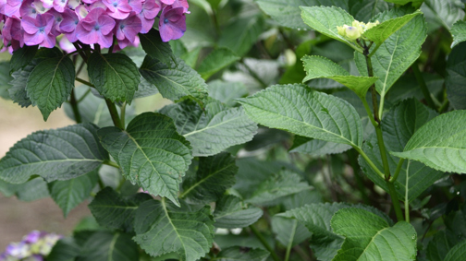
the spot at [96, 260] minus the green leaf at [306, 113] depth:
0.184 m.
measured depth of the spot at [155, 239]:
0.823 m.
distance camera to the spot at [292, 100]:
0.814 m.
